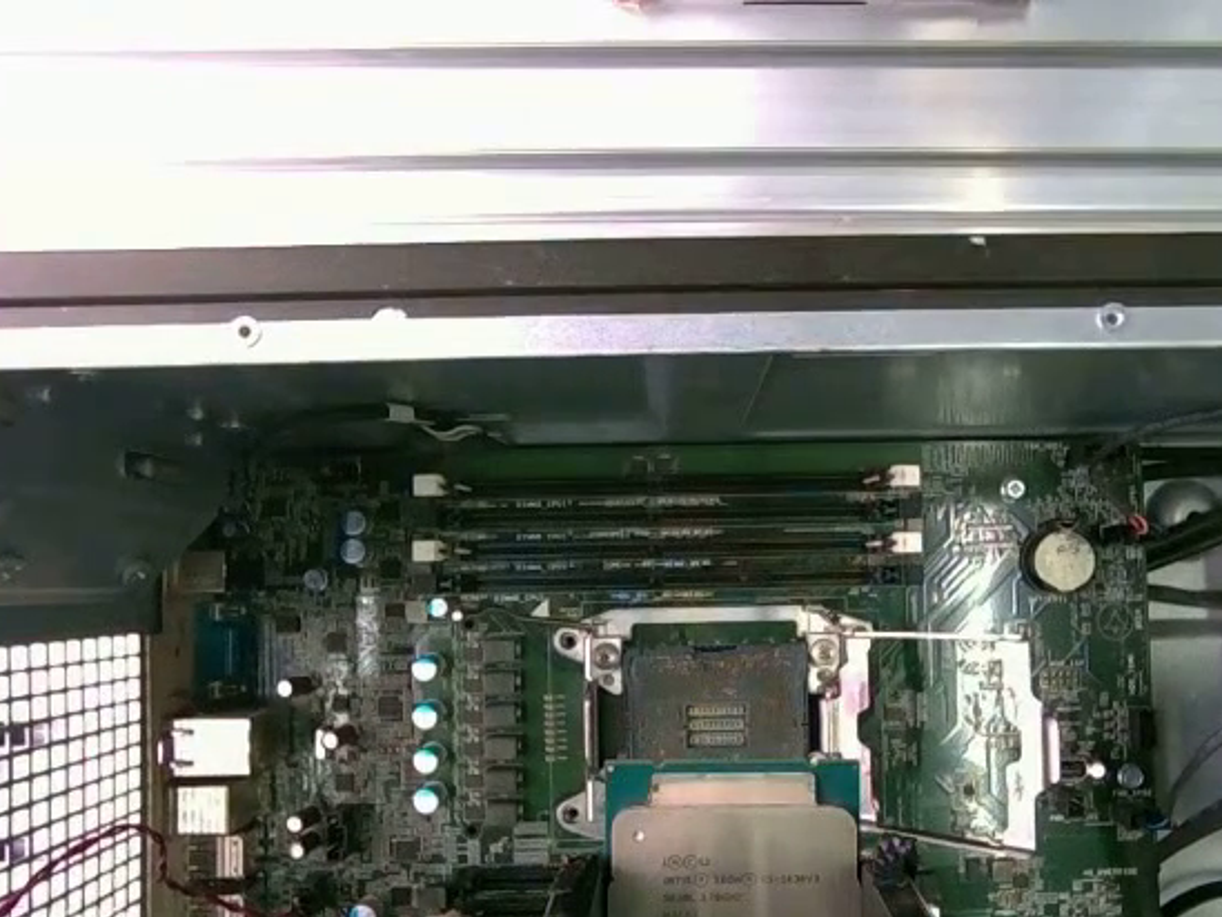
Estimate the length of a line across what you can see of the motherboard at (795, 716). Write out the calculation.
True span ~ 30.1 cm
Endpoints: (181, 715), (1151, 717)
Span in the image = sqrt((1151 - 181)**2 + (717 - 715)**2) = 970 px
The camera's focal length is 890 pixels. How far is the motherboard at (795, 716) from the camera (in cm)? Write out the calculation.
Distance from the camera = focal length * true span / span in the image = 890 * 30.1 / 970 = 27.6 cm
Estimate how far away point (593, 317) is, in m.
0.139
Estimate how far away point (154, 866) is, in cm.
24.9
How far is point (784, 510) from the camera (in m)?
0.286
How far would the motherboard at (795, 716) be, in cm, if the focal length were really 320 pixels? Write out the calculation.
Distance from the camera = focal length * true span / span in the image = 320 * 30.1 / 970 = 9.9 cm
